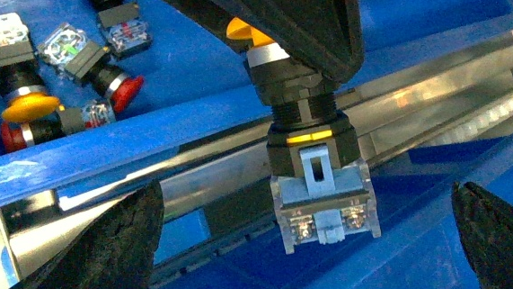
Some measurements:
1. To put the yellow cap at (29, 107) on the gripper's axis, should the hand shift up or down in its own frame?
down
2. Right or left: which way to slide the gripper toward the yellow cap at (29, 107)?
left
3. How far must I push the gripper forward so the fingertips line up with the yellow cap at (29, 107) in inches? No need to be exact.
6in
